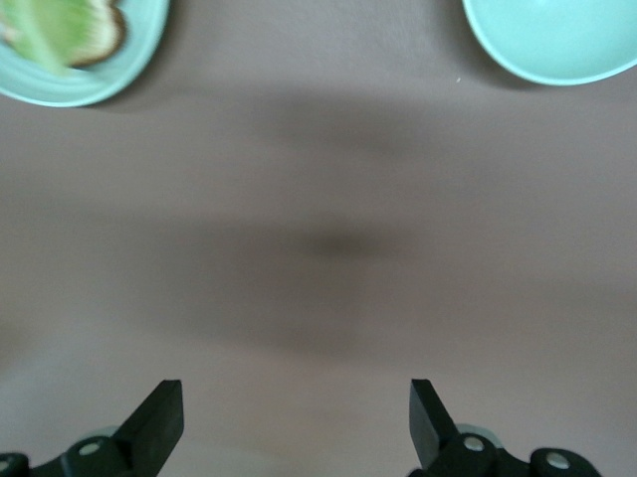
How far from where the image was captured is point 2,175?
34.5 cm

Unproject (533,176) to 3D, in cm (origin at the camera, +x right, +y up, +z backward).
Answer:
(16.6, 5.2, -30.0)

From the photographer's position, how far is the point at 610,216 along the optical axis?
1.006 ft

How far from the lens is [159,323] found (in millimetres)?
398

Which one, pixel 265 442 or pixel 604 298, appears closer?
pixel 604 298

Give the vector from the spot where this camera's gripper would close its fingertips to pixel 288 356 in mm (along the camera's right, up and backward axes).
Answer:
(-24, -55, -233)

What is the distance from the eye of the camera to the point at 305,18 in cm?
27.0

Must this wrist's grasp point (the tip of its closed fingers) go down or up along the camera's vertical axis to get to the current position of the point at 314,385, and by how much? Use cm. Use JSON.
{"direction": "down", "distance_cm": 9.0}

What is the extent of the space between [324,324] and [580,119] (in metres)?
0.27

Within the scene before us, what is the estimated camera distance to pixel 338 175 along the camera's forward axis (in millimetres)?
313

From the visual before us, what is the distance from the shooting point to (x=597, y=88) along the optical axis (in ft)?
0.89

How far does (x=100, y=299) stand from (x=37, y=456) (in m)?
0.30

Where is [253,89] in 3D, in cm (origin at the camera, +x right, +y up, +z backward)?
(-5.2, 11.7, -29.3)

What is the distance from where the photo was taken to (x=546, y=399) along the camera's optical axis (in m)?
0.39

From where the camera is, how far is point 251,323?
0.38 m

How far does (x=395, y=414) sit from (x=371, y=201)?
24.5 cm

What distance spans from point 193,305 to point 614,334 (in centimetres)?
39.9

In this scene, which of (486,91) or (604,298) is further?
(604,298)

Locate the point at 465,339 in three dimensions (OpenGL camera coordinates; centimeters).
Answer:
(13.7, -9.3, -36.8)

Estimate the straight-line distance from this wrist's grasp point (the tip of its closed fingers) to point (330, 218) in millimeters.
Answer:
185

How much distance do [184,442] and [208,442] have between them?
0.03 meters

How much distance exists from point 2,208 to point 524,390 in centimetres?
53.7

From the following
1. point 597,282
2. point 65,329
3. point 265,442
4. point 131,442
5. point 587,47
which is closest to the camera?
point 131,442

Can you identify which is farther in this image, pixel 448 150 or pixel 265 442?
pixel 265 442

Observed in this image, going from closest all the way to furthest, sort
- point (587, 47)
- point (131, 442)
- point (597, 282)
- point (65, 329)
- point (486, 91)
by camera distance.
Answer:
point (131, 442), point (587, 47), point (486, 91), point (597, 282), point (65, 329)

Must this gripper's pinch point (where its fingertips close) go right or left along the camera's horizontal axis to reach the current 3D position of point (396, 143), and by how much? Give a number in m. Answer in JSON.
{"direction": "right", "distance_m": 0.069}

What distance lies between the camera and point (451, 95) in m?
0.28
